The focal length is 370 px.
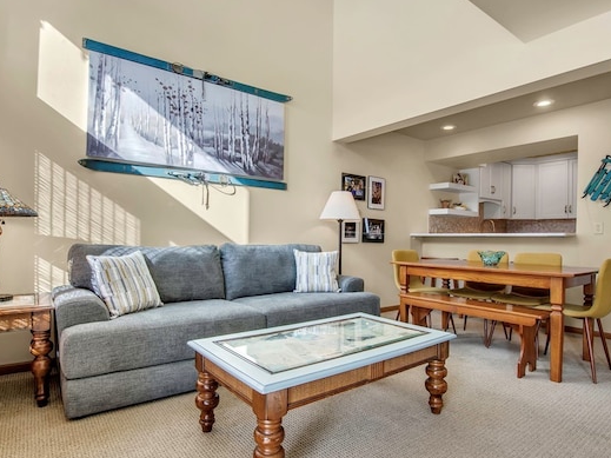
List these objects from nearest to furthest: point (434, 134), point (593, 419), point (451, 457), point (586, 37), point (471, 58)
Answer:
1. point (451, 457)
2. point (593, 419)
3. point (586, 37)
4. point (471, 58)
5. point (434, 134)

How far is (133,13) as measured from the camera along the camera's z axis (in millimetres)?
3013

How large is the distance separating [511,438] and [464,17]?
3064 millimetres

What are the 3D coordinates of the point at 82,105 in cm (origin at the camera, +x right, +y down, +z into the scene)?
(-170, -94, 278)

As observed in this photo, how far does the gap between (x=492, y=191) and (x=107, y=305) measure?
217 inches

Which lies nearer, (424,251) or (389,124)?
(389,124)

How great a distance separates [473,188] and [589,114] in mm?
1860

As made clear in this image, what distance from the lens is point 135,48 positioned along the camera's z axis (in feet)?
9.93

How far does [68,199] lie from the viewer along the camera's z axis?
271 centimetres

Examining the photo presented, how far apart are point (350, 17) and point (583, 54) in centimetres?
247

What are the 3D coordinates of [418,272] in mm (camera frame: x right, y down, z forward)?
(1017, 396, 3430)

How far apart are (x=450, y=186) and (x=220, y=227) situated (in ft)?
11.5

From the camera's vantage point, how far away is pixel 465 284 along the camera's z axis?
4197mm

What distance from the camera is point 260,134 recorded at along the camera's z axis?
12.2 feet

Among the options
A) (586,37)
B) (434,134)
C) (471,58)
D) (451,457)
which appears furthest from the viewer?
(434,134)

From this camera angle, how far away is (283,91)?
13.0ft

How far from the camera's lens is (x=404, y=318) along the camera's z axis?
344 cm

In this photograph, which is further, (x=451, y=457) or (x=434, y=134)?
(x=434, y=134)

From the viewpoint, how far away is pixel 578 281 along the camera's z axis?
2.84 meters

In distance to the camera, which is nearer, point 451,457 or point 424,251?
point 451,457

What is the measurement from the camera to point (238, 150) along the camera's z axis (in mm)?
3589

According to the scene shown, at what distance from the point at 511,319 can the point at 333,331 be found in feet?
4.75

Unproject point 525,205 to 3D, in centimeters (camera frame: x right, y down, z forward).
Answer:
(332, -35, 584)
